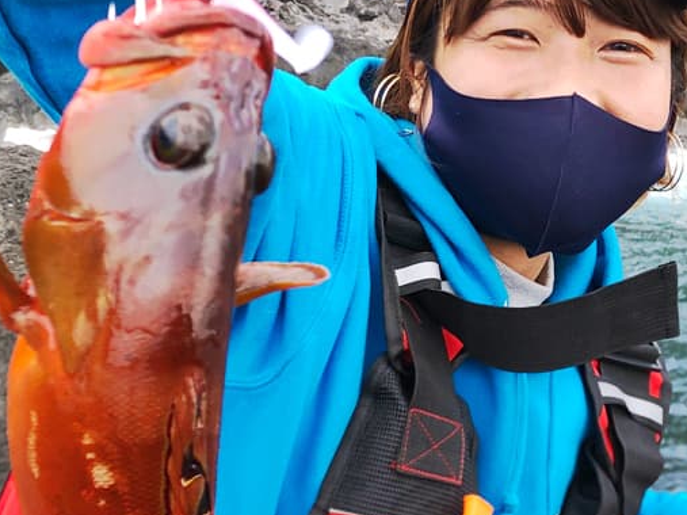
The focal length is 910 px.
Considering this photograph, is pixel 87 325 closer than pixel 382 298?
Yes

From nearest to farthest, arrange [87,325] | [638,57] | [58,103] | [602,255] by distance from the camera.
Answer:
[87,325] → [58,103] → [638,57] → [602,255]

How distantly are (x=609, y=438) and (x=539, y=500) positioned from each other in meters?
0.27

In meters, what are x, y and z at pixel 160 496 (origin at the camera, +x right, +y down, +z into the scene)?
(-0.16, 0.21, 0.80)

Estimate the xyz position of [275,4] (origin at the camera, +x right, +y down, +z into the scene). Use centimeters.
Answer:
(-162, -618, 2280)

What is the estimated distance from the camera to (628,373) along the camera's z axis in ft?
6.58

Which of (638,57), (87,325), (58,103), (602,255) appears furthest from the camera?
(602,255)

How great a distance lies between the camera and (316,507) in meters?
1.47

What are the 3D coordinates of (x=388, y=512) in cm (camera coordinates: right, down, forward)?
(8, 43, 149)

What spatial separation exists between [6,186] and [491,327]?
9.08ft

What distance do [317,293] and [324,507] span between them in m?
0.35

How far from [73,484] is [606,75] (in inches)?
49.8

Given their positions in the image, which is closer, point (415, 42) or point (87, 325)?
point (87, 325)

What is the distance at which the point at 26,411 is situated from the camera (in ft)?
2.67

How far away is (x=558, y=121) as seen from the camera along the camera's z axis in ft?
5.44

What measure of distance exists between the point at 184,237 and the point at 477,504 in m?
0.93

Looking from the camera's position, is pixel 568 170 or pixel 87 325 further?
pixel 568 170

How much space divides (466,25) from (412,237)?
408 millimetres

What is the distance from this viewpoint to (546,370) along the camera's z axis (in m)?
1.57

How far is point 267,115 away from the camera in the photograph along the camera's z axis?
1349mm

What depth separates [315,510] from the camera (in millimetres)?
1475

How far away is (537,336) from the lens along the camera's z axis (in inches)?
61.8

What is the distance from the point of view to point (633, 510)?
6.34 feet
